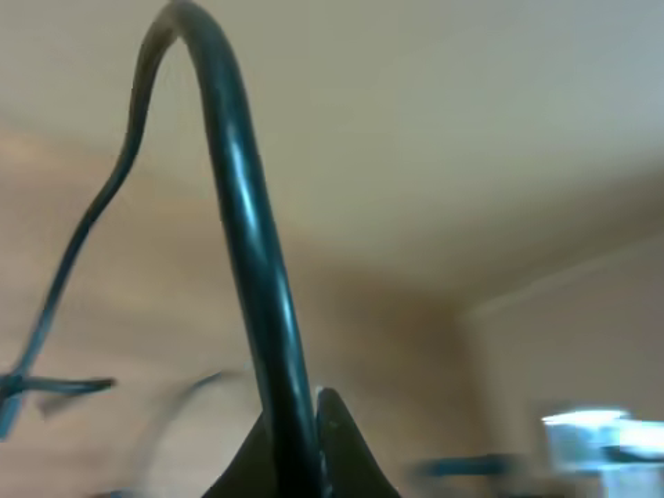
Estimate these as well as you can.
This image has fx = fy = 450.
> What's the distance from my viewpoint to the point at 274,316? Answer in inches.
2.4
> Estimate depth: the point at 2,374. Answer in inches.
14.3
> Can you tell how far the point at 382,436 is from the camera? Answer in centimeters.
65.4
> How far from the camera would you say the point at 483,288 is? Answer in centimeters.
99.6
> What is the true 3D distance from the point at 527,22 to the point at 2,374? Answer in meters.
0.591
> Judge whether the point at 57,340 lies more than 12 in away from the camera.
Yes
